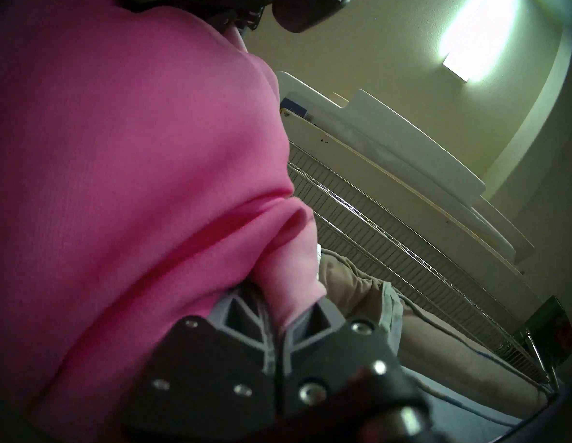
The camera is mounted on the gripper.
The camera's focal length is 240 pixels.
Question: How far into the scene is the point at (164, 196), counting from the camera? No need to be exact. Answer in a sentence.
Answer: Measured from the camera, the point at (164, 196) is 0.08 m away.

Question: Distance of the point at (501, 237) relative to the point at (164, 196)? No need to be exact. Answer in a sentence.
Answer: The point at (164, 196) and the point at (501, 237) sit about 0.94 m from each other.

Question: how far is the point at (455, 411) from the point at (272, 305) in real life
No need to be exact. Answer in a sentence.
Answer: The distance separating the point at (272, 305) and the point at (455, 411) is roughly 0.27 m.

